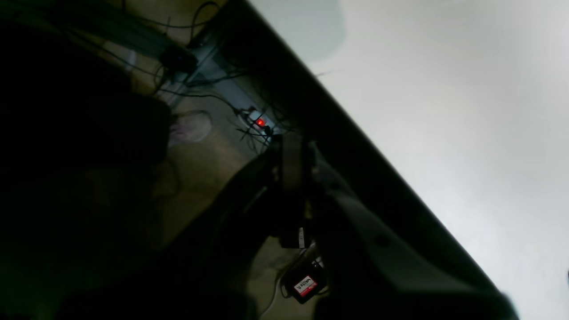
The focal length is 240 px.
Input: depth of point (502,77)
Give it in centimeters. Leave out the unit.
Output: 12.6
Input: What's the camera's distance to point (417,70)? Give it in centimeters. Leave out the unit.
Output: 12.8
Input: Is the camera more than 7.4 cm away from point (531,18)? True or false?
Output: True
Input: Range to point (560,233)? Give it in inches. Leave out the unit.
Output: 5.4
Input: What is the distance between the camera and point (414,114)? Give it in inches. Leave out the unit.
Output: 5.2
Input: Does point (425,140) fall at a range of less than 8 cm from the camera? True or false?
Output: False
